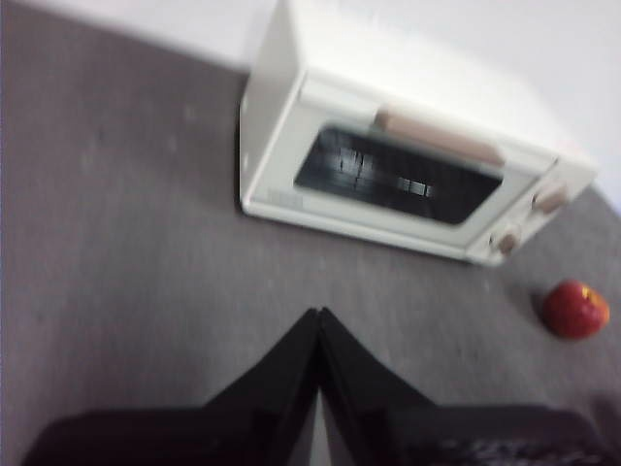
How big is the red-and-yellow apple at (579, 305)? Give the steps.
Actual span ≈ 7.3 cm
Opposite edges: (554, 332), (594, 291)
Span in pixels = √((594 − 554)² + (332 − 291)²) = 57 px
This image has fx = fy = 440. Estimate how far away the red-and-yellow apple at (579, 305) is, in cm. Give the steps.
Depth = focal length × actual span / span in pixels = 440 × 7.3 / 57 = 56.4 cm
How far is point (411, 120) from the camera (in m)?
0.399
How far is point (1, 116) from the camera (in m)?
0.448
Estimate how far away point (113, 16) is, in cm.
62.8
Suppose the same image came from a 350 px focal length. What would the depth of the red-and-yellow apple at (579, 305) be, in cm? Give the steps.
Depth = focal length × actual span / span in pixels = 350 × 7.3 / 57 = 44.8 cm
